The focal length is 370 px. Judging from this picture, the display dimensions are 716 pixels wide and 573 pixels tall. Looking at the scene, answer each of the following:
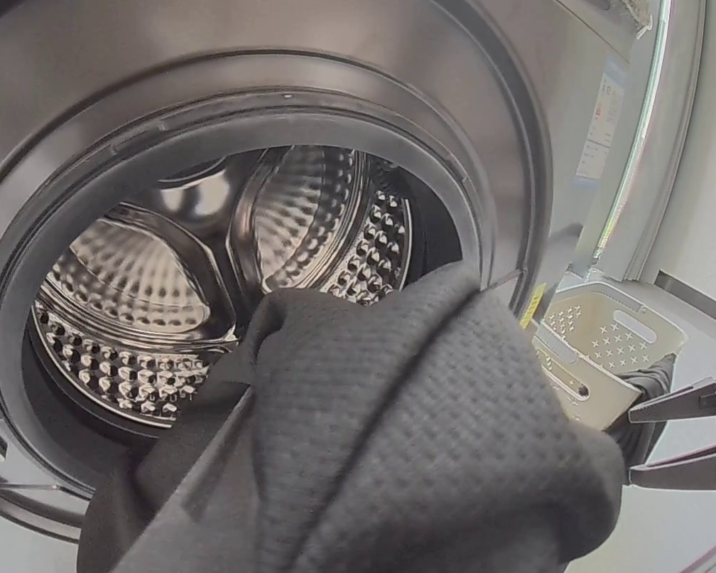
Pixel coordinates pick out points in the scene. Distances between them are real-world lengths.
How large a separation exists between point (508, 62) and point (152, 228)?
0.405m

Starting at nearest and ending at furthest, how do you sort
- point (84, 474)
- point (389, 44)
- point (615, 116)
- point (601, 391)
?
1. point (389, 44)
2. point (84, 474)
3. point (615, 116)
4. point (601, 391)

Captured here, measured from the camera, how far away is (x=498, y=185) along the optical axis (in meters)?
0.236

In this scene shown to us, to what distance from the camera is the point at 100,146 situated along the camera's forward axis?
0.346ft

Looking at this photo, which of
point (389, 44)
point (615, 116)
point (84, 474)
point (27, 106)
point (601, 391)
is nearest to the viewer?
point (27, 106)

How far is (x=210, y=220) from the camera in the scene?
432mm

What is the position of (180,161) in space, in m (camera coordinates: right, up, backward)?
(-0.067, 0.045, -0.123)

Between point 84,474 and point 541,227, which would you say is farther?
point 541,227

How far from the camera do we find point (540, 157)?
0.239 metres

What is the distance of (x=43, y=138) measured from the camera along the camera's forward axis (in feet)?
0.310

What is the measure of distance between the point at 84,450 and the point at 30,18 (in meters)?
0.255

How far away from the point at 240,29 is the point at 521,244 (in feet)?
0.847

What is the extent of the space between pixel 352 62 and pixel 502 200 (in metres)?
0.150

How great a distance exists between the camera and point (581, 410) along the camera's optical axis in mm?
545

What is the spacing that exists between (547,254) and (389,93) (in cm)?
22.3

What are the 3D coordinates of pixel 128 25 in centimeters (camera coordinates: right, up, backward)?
(-7.8, 8.7, -8.9)

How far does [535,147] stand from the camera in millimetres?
231

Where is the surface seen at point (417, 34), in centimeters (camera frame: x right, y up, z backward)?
(3.2, 11.5, -14.7)

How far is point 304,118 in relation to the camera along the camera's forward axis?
139 millimetres

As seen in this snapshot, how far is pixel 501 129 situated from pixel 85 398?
13.77 inches

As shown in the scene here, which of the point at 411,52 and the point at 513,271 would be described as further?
the point at 513,271

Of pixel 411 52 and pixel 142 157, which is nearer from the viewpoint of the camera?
pixel 142 157

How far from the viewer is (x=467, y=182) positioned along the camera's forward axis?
212mm
